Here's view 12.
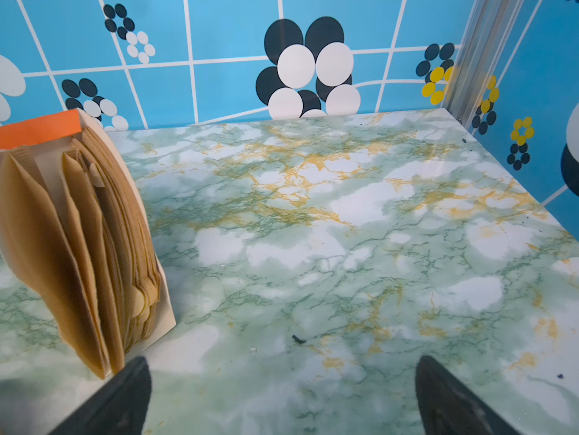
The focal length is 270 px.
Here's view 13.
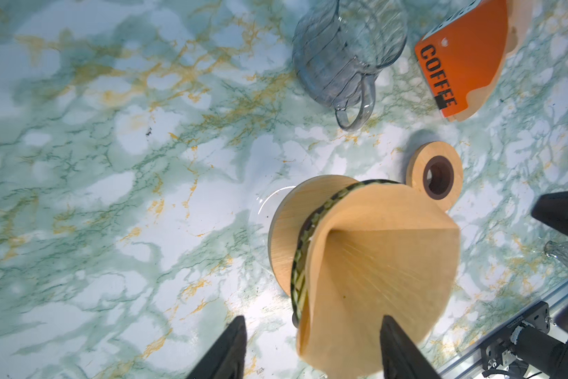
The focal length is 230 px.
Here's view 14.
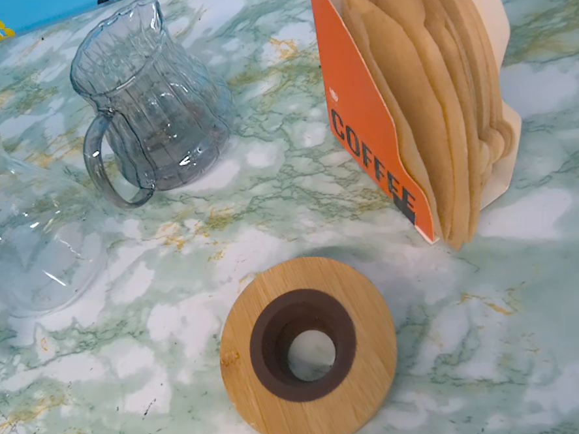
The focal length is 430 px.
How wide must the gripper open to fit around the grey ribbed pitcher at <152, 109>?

My estimate is 11cm.

